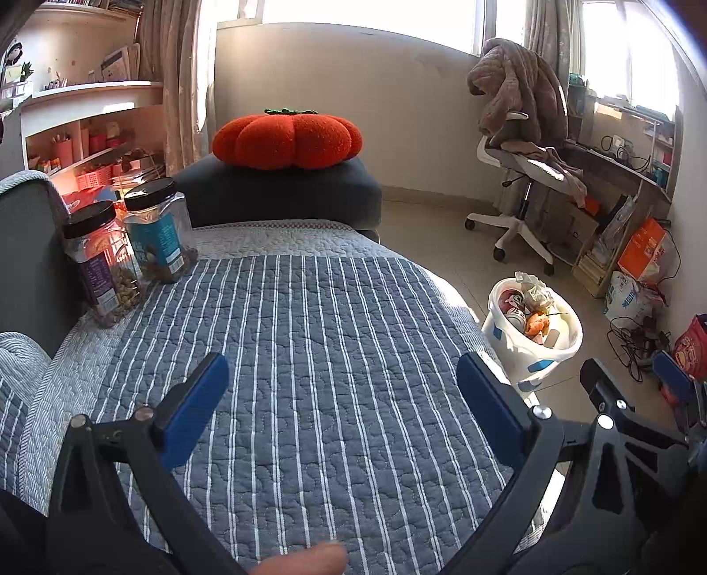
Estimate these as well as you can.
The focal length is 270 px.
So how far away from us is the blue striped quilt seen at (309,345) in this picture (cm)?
roughly 32 centimetres

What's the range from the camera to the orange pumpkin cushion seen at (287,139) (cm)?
roughly 46 centimetres

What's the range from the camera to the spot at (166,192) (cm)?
roughly 32 centimetres

